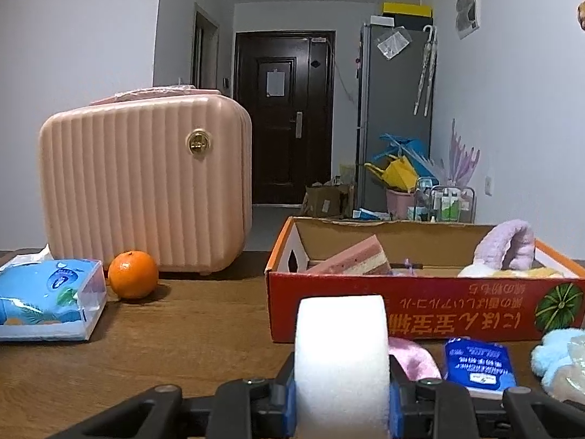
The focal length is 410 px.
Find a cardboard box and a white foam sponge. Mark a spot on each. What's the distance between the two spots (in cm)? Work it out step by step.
Cardboard box: at (434, 303), depth ≈ 36.1 cm
White foam sponge: at (341, 335), depth ≈ 12.6 cm
Offset across the image ≈ 8.4 cm
Depth offset = 36.1 - 12.6 = 23.5 cm
Distance = √(offset across the image² + depth offset²) = √(8.4² + 23.5²) = 25.0 cm
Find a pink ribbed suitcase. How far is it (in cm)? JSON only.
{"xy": [149, 169], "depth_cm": 45.8}
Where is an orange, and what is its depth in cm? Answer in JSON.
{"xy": [131, 269], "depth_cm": 42.6}
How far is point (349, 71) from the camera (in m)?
4.40
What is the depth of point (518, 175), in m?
1.57
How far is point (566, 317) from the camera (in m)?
0.38
